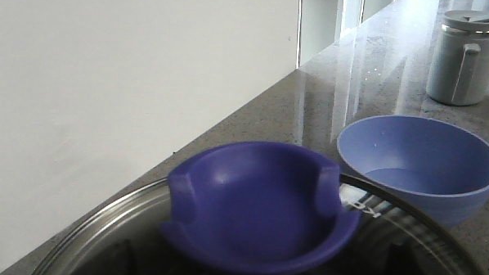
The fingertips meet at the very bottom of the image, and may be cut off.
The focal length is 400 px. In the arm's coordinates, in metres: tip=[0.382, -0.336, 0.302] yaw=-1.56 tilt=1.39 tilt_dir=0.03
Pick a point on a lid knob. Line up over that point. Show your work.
Lid knob: pixel (261, 208)
Spot straight below the gripper: (260, 270)
Error right in the picture ≈ 0.000 m
Error up in the picture ≈ 0.021 m
Picture right, in the arm's axes = (cos(yaw), sin(yaw)) = (cos(-1.56), sin(-1.56)) = (0.011, -1.000)
Picture up, in the arm's axes = (-sin(yaw), cos(yaw)) = (1.000, 0.011)
Move = error right · picture right + error up · picture up = 0.000 · (0.011, -1.000) + 0.021 · (1.000, 0.011) = (0.021, 0.000) m
Target = tip + move = (0.382, -0.336) + (0.021, 0.000) = (0.403, -0.336) m
Length of the move = √(0.021² + 0.000²) = 0.021 m
Lined up before moving (within 0.02 m)? 0.021 ≥ 0.02, so no
